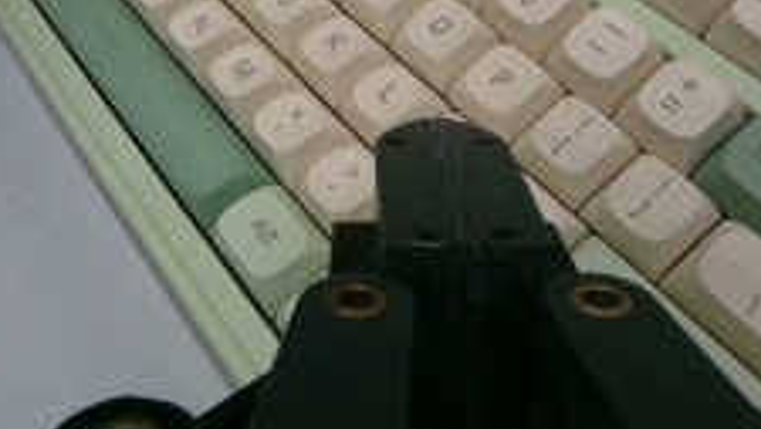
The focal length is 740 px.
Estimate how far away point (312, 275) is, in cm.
13.9
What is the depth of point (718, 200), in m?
0.13
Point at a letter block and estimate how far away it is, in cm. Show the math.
Pixel: (366, 89)
Edge pixels: (343, 113), (423, 86)
Span in pixels = sqrt((423 - 343)^2 + (113 - 86)^2) = 84 px
True span: about 1.8 cm
Distance = focal length * true span / span in pixels = 740 * 1.8 / 84 = 15.9 cm
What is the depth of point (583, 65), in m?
0.15
